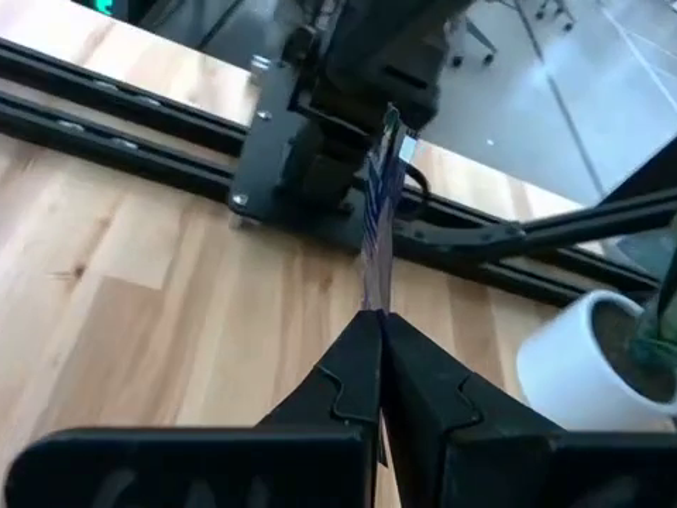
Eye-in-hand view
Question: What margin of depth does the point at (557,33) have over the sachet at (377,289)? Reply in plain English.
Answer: Roughly 366.3 cm farther from the camera.

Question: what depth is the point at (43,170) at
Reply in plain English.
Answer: That's 30.8 cm.

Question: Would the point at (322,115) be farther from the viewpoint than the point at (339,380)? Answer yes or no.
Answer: Yes

